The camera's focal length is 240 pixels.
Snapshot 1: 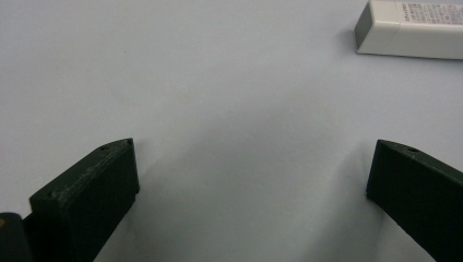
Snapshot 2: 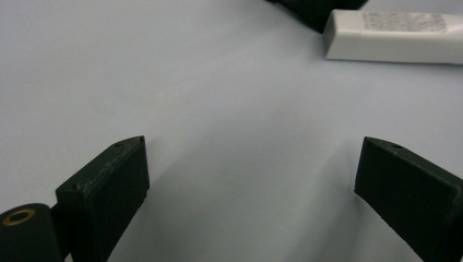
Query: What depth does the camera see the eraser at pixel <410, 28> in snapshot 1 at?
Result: 11.0 cm
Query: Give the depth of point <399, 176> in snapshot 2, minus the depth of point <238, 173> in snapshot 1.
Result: -3.0 cm
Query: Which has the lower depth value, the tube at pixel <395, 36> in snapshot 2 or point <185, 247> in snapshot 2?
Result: point <185, 247> in snapshot 2
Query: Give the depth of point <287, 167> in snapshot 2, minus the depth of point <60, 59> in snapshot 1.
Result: -2.2 cm
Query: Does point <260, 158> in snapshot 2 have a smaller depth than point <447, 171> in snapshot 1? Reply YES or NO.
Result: NO
